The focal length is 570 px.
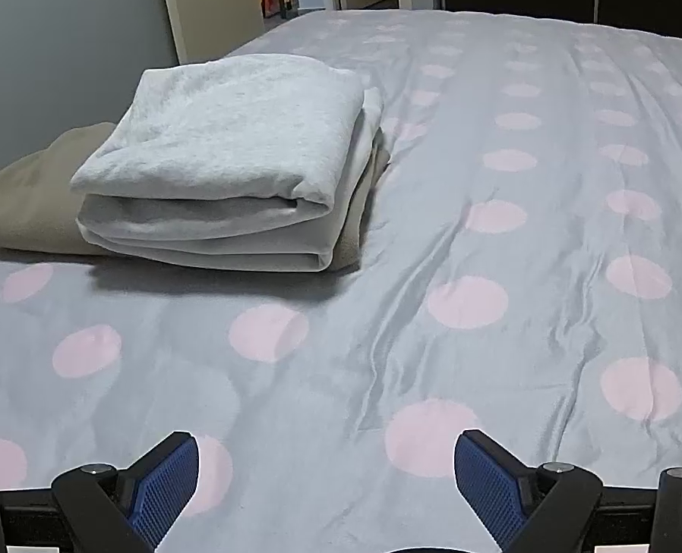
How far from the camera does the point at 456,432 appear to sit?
1.316 ft

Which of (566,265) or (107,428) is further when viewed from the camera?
(566,265)

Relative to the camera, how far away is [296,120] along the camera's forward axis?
54.0cm

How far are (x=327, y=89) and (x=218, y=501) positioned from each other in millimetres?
437

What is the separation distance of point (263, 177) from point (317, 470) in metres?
0.244

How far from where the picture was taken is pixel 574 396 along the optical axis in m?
0.414

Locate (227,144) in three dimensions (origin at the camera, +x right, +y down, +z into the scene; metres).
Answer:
(-0.105, -0.124, 0.514)

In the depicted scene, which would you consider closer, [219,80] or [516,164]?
[219,80]

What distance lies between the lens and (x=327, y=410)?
43.0 centimetres

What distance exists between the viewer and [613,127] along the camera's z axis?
812 mm

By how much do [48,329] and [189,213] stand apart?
8.01 inches

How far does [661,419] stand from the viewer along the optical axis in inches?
15.14

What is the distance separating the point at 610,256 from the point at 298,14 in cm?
368.7

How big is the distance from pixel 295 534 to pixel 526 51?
3.750 feet

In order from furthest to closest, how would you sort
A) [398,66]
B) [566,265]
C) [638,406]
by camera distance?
1. [398,66]
2. [566,265]
3. [638,406]

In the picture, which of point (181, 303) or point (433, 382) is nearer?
point (433, 382)

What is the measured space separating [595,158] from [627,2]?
1.872 m

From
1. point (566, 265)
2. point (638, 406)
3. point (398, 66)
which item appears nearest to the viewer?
point (638, 406)

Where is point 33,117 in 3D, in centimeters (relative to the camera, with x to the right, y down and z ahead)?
(-101.8, -54.3, 164.9)

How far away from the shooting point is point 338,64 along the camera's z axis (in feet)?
3.752

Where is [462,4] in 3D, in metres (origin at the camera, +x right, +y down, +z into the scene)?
(0.558, -1.255, 2.362)

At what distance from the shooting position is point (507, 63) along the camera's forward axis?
1.091 meters

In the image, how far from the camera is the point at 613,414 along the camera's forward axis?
0.397 meters
